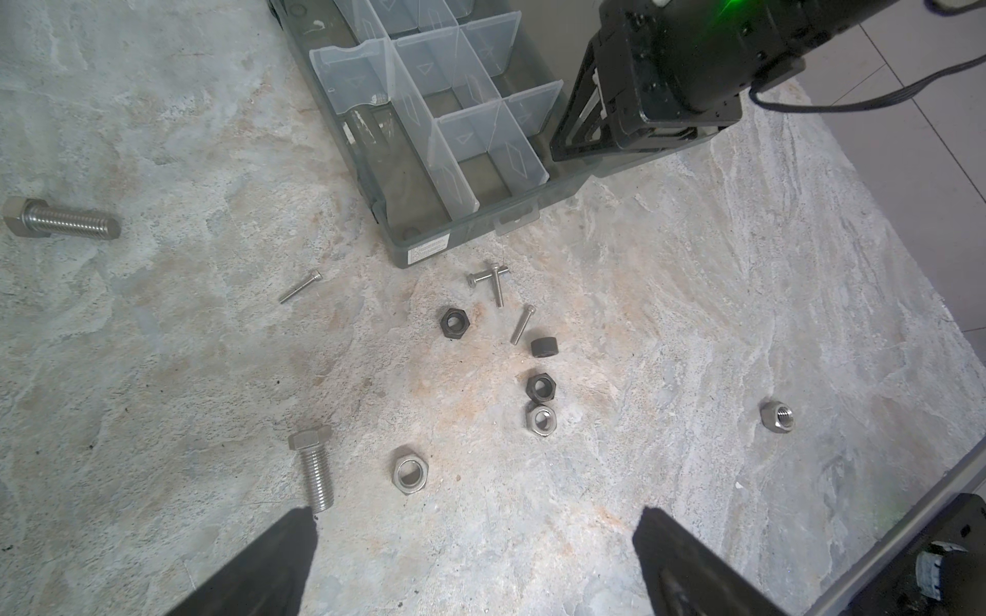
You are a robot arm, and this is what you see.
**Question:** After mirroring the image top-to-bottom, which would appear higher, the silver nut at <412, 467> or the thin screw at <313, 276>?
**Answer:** the silver nut

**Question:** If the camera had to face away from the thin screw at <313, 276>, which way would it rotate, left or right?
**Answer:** right

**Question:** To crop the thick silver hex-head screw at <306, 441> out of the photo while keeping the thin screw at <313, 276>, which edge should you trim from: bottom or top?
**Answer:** bottom

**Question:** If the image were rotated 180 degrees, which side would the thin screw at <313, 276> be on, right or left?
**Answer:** right

